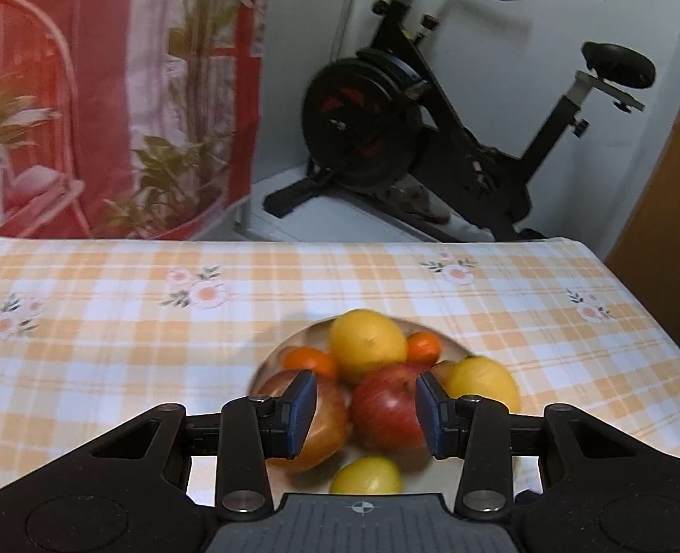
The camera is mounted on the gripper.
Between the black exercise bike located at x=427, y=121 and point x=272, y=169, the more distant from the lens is point x=272, y=169.
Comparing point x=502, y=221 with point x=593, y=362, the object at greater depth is point x=502, y=221.
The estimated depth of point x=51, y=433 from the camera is 0.232m.
